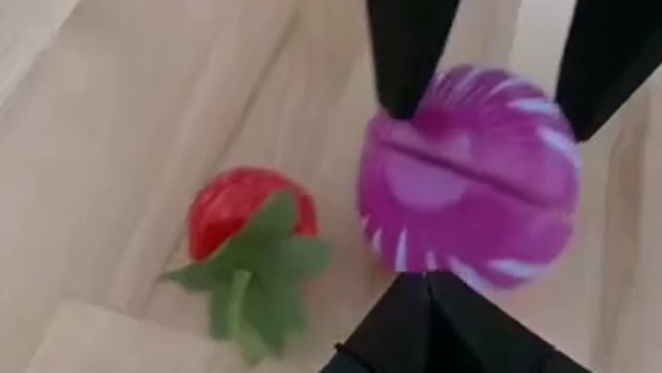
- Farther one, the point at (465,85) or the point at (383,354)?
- The point at (465,85).
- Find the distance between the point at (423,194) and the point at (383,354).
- About 0.07 meters.
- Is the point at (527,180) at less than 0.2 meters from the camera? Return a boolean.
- True
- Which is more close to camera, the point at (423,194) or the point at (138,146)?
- The point at (423,194).
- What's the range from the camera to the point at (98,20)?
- About 0.21 meters.
